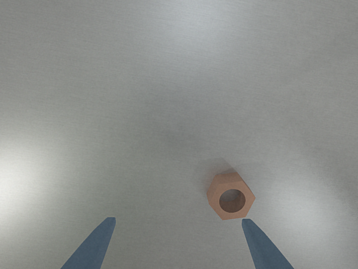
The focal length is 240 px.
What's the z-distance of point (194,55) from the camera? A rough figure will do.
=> It's about 21 cm away.
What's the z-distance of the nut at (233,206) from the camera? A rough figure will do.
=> It's about 24 cm away.
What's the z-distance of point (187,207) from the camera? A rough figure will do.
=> It's about 25 cm away.
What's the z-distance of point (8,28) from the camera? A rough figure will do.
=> It's about 21 cm away.
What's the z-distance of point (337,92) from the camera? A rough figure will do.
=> It's about 23 cm away.
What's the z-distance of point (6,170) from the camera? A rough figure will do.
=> It's about 24 cm away.
